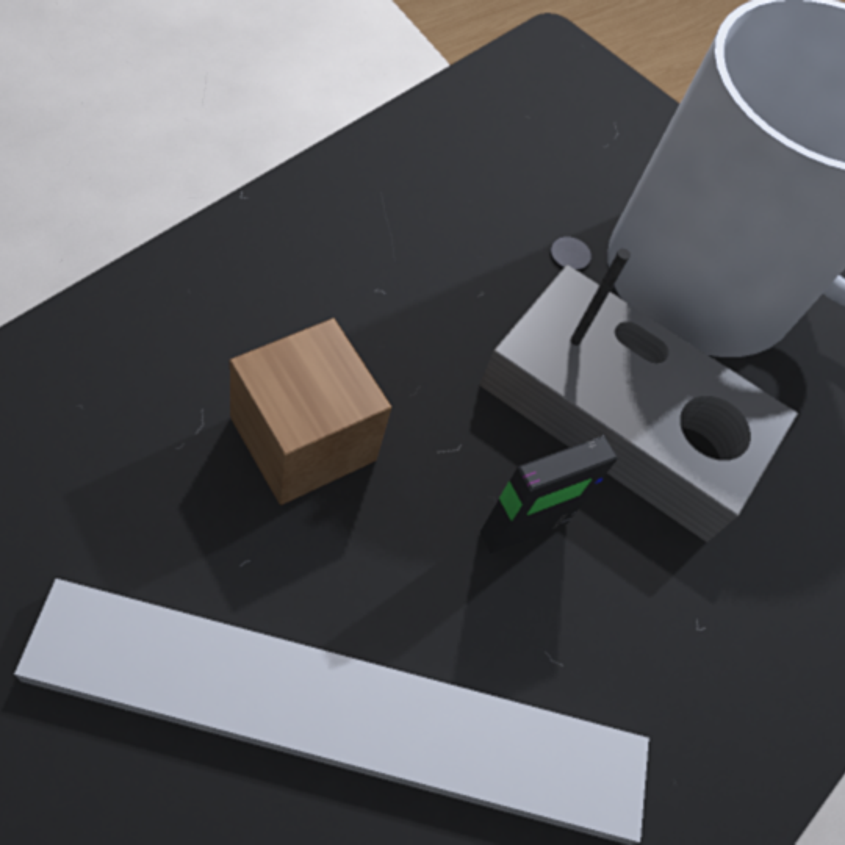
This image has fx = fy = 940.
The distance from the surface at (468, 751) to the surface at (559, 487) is 9.1 centimeters.
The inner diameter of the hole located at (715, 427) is 2.9 centimeters.
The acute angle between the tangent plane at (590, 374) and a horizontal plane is 0 degrees.
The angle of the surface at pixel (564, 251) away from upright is 90 degrees.
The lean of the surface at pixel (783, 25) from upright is 0 degrees.
